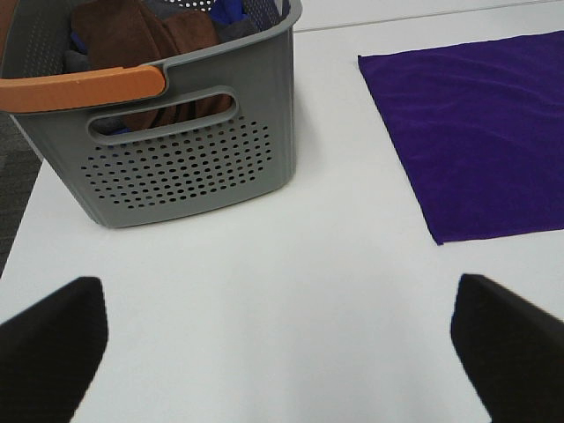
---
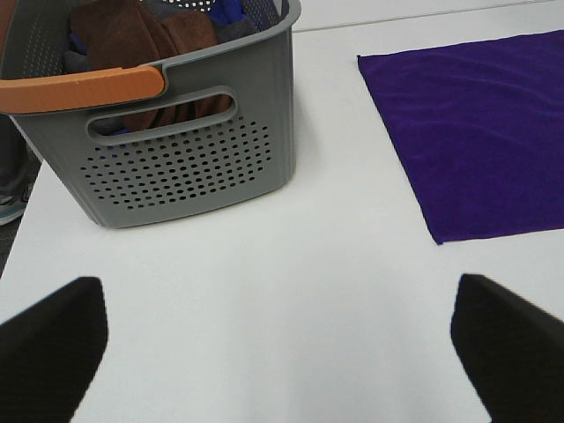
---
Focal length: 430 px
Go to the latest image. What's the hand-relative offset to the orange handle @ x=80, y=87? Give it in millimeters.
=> 138 to the left / 32 up / 215 forward
